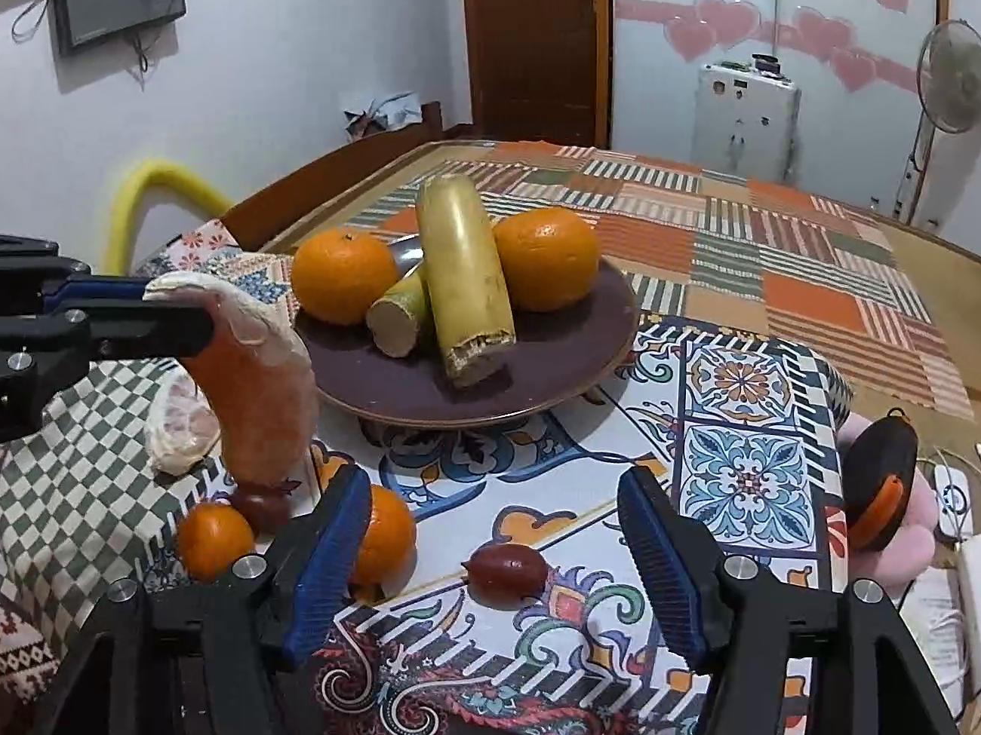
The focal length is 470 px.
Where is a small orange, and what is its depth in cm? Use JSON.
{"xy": [343, 271], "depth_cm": 24.1}
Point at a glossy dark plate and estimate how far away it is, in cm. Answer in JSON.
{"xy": [565, 353], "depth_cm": 24.0}
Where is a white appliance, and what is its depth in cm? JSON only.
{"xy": [745, 117], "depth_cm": 127.9}
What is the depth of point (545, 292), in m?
0.247
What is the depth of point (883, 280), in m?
0.662
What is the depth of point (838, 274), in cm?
67.1
